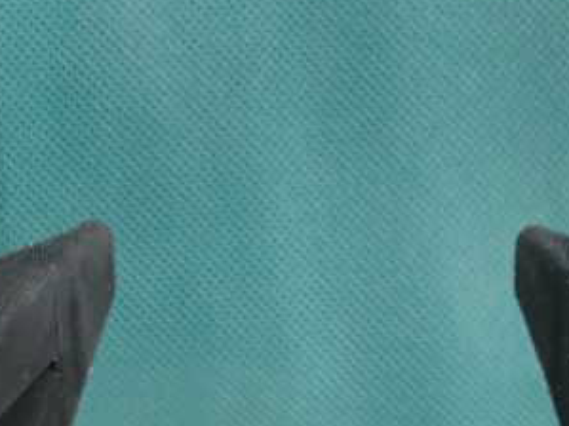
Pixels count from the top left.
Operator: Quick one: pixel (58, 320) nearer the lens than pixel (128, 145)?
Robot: yes
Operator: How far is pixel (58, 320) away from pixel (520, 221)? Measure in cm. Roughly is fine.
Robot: ~9 centimetres
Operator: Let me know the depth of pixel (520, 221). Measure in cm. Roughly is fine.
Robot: ~22 centimetres
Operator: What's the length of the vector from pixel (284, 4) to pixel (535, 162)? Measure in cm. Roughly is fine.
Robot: ~5 centimetres
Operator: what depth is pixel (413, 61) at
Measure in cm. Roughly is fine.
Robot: ~21 centimetres
